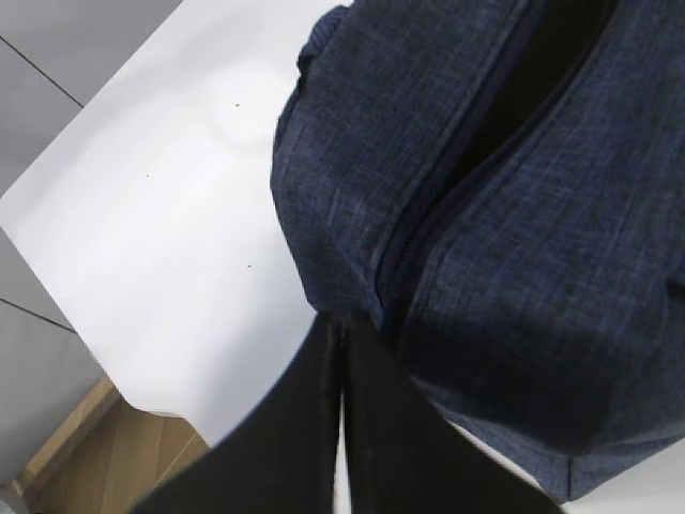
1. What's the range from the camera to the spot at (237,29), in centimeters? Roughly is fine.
62
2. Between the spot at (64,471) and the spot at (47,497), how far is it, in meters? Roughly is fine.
0.07
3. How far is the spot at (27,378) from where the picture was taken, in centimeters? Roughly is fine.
118
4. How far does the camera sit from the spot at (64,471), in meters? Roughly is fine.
1.28
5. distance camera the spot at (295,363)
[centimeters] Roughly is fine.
9
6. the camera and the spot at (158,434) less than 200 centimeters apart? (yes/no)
Yes.
